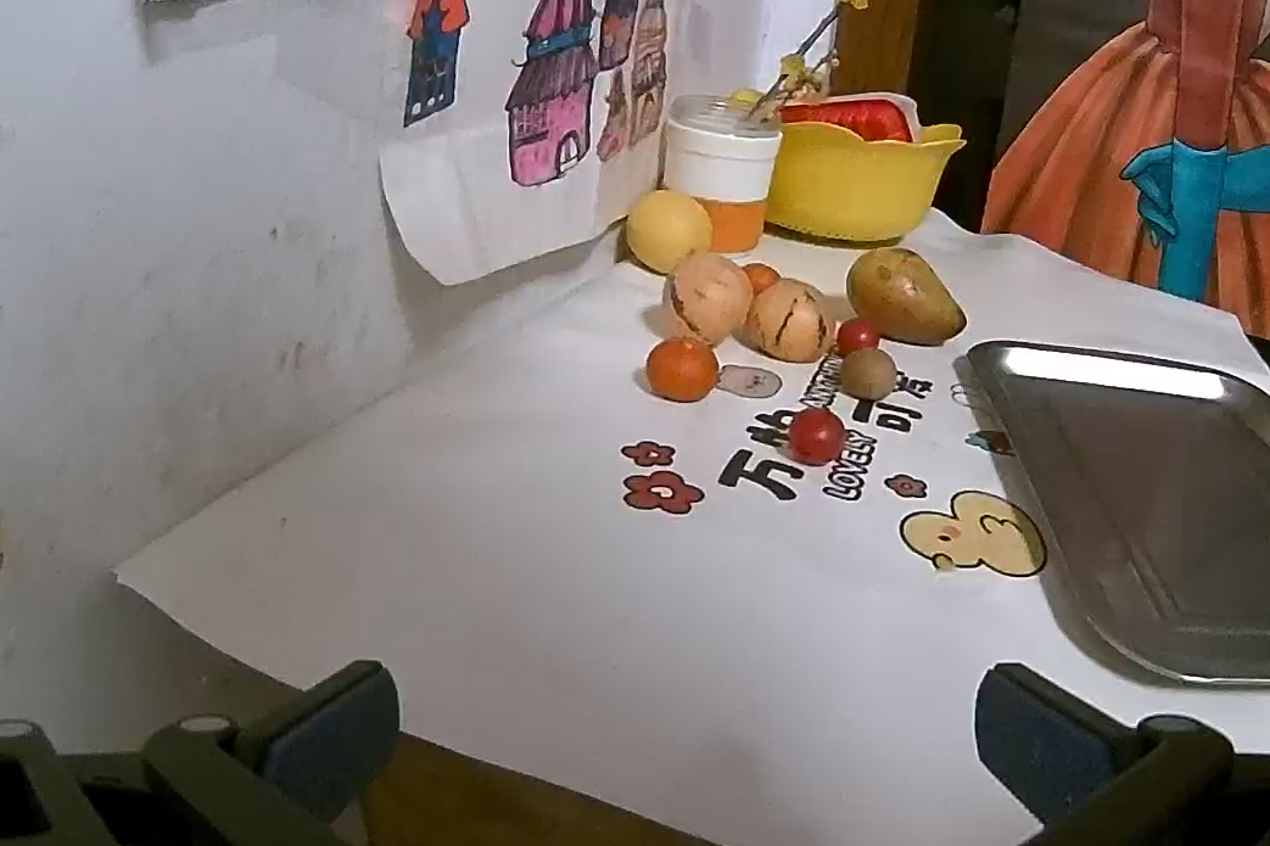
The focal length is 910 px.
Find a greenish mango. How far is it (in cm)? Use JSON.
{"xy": [905, 292], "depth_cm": 51.4}
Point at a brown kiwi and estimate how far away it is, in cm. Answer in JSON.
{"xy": [867, 368], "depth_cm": 44.6}
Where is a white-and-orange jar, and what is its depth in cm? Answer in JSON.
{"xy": [720, 171], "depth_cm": 60.9}
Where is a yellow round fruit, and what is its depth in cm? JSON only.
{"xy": [670, 230], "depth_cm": 57.8}
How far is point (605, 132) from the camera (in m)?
0.50
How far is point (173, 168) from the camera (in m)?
0.24
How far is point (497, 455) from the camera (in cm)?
35.6
